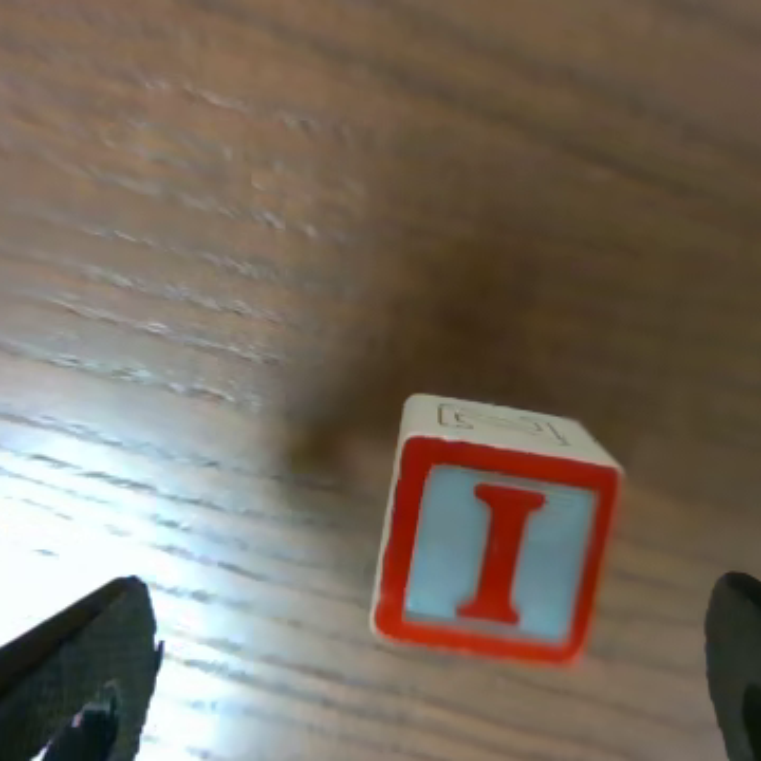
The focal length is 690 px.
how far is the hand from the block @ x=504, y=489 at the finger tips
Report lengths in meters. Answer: The fingertips are 0.023 m from the block @ x=504, y=489.
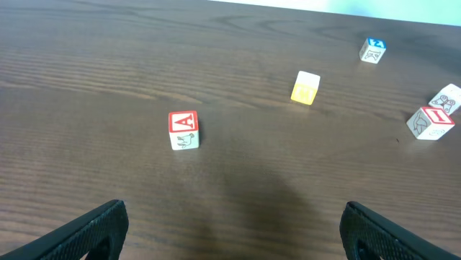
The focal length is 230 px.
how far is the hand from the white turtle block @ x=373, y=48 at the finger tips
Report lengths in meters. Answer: The fingertips are 0.424 m from the white turtle block @ x=373, y=48.
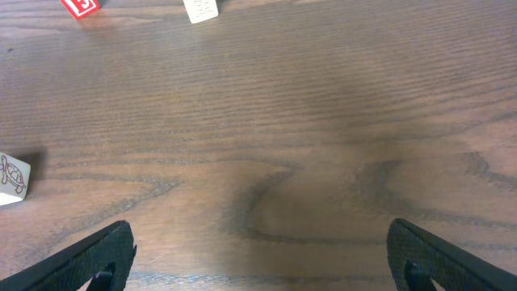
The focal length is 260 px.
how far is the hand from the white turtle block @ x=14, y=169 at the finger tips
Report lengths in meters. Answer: The fingertips are 0.205 m from the white turtle block @ x=14, y=169.
